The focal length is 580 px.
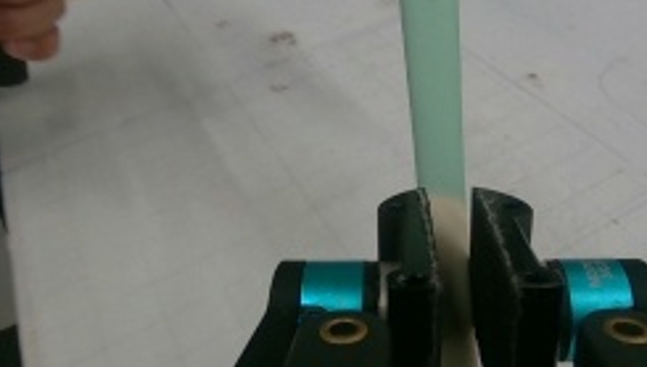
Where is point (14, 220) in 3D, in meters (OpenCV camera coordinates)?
(-0.141, 0.018, 0.282)

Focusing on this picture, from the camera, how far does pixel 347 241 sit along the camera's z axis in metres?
0.23

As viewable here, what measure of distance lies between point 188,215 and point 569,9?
0.25 meters

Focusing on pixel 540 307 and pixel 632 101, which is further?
pixel 632 101

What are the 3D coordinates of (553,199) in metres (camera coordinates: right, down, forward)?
(0.095, 0.006, 0.228)

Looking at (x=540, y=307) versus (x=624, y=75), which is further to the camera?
(x=624, y=75)

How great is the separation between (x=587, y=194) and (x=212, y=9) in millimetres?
292

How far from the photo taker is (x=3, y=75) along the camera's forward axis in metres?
0.29

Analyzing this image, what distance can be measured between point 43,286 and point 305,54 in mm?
188

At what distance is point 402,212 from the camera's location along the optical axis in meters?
0.10

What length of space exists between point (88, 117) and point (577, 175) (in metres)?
0.26

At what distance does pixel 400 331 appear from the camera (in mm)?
76

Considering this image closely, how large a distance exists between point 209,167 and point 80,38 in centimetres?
19.4

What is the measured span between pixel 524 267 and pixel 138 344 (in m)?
0.17

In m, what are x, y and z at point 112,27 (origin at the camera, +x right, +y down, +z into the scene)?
(-0.143, -0.106, 0.420)

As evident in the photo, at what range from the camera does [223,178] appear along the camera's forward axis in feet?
0.91

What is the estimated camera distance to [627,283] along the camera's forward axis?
0.250ft

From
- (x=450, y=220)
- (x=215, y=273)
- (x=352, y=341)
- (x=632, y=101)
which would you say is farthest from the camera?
(x=632, y=101)

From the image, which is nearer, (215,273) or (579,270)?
(579,270)

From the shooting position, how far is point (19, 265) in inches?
10.18

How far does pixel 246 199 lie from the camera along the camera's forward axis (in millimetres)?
263

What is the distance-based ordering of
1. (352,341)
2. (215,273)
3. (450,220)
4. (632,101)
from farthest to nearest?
(632,101) > (215,273) > (450,220) > (352,341)

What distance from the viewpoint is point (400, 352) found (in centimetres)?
7.6
